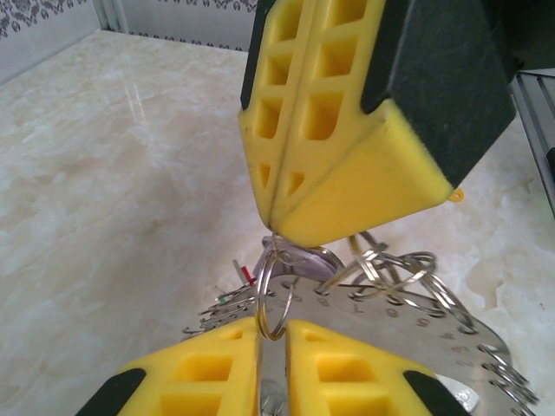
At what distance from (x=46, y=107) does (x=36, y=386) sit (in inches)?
14.47

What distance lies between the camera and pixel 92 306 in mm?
258

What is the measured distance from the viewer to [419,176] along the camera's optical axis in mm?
71

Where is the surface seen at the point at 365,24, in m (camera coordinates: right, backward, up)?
(0.018, -0.064, 0.035)

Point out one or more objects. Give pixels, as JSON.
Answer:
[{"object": "keyring", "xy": [408, 334]}]

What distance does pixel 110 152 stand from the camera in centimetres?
38.3

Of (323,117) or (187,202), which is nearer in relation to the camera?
(323,117)

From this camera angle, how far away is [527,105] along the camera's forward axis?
18.61 inches

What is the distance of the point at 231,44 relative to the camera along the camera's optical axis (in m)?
0.654

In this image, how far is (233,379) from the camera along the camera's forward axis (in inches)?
2.44

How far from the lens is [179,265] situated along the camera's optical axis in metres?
0.284

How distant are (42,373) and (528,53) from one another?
0.986 ft

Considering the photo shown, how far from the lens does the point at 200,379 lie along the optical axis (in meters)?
0.074

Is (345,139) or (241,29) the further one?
(241,29)

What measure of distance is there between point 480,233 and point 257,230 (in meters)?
0.207

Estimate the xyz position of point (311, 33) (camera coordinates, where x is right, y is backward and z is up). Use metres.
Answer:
(0.009, -0.076, 0.040)

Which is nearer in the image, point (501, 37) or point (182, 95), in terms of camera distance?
point (501, 37)

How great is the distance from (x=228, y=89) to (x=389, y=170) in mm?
455
